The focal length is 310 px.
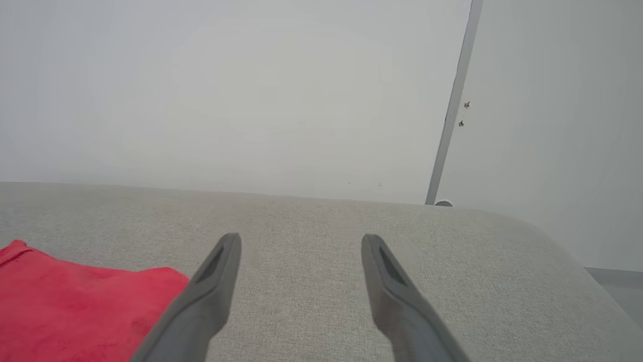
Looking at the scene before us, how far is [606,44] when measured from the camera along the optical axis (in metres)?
0.555

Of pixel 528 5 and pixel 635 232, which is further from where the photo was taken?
pixel 635 232

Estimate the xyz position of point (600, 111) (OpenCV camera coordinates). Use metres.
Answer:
(0.532, -0.132, 0.608)

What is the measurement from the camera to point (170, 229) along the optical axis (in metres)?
0.372

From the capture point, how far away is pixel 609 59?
1.854ft

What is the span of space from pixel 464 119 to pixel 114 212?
0.629 metres

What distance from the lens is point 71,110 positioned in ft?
2.011

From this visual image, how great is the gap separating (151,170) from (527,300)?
0.707 m

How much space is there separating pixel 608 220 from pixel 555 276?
526 mm

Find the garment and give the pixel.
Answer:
(25, 326)

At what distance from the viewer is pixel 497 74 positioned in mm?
584

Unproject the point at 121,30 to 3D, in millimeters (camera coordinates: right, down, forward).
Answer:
(-375, -282, 540)

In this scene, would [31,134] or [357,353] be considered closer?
[357,353]

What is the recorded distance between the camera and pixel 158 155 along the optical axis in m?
0.653

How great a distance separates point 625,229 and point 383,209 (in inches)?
25.92

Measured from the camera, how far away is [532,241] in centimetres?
41.2

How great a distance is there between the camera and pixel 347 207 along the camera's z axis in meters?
0.449
